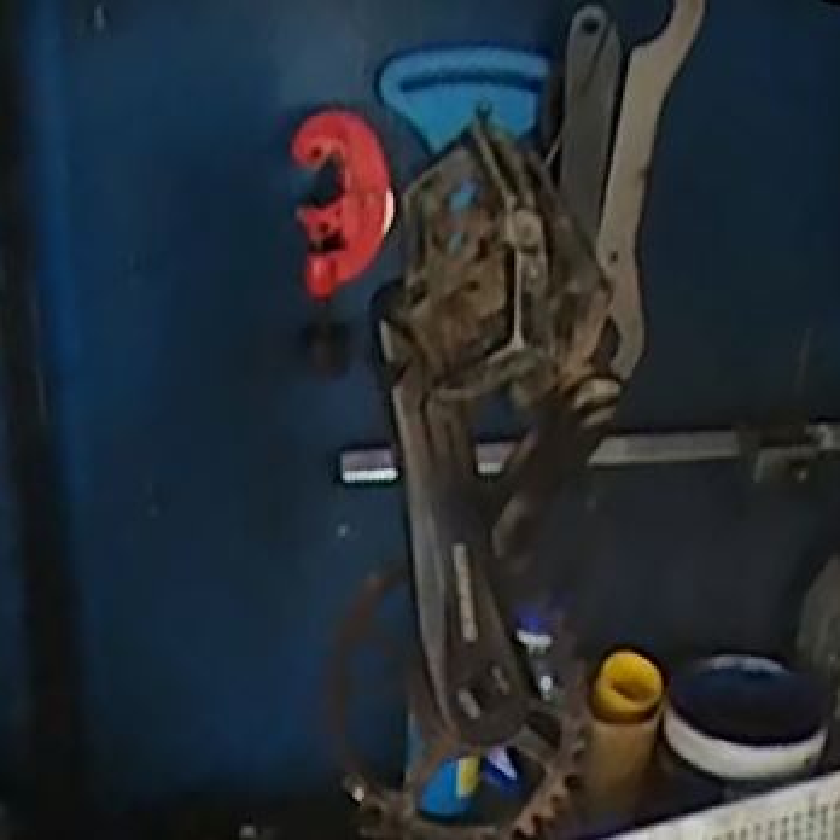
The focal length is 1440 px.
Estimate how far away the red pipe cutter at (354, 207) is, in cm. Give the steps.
Edge pixels: (326, 108), (347, 283)
Real span across the view ≈ 10.2 cm
Span in the image = √((347 - 326)² + (283 - 108)²) = 176 px
Depth = focal length · real span / span in the image = 1440 · 10.2 / 176 = 83.5 cm
